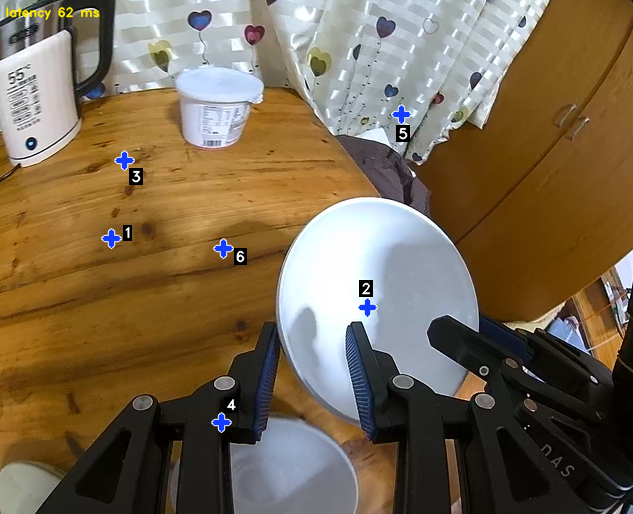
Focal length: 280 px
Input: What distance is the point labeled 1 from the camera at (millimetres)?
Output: Around 221mm.
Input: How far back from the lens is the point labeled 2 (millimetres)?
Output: Around 163mm.
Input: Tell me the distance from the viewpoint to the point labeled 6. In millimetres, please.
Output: Around 264mm.
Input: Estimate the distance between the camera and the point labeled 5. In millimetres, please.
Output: Around 782mm.
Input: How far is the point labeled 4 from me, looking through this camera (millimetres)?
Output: Around 64mm.
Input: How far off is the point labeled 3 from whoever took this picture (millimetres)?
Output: Around 277mm.
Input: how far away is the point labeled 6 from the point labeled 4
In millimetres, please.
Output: Around 219mm.
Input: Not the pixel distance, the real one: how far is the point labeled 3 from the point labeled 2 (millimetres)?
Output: Around 339mm.
